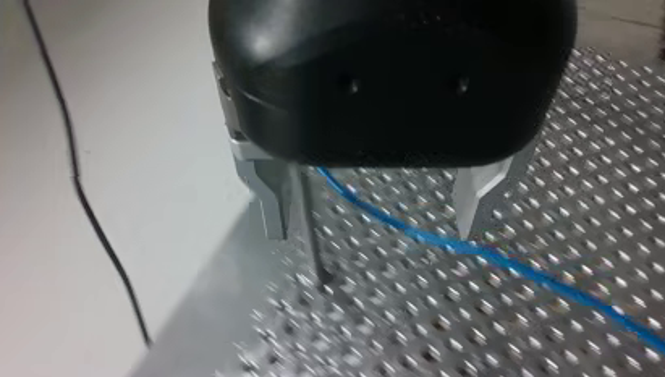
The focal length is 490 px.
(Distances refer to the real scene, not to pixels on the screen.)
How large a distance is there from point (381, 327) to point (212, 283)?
111 mm

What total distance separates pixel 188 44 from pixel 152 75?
0.171 feet

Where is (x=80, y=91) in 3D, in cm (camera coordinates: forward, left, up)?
(44.9, 22.6, 8.7)

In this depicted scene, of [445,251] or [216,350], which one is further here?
[445,251]

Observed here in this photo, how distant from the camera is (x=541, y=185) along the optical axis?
13.67 inches

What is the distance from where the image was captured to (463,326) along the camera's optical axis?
0.29m

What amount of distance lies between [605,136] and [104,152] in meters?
0.39

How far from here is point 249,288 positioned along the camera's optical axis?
311 millimetres

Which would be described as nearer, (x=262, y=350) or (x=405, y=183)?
(x=262, y=350)

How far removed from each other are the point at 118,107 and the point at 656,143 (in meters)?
0.43

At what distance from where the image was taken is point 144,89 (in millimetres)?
446

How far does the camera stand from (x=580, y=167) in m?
0.35

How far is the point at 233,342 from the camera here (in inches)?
11.40

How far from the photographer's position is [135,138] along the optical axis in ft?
1.34

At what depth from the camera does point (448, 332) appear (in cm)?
28.4

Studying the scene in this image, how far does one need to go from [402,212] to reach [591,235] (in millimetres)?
123

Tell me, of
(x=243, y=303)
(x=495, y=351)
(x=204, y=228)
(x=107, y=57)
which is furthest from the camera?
(x=107, y=57)

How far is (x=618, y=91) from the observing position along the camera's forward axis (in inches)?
15.89

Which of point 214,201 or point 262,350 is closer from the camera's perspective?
point 262,350

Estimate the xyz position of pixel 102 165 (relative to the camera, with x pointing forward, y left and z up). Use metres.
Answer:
(0.389, 0.180, 0.018)

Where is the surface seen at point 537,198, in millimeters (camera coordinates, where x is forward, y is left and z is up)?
(340, -143, -7)

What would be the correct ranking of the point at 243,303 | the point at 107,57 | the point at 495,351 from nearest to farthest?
the point at 495,351, the point at 243,303, the point at 107,57

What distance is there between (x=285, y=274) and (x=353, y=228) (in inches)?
2.19
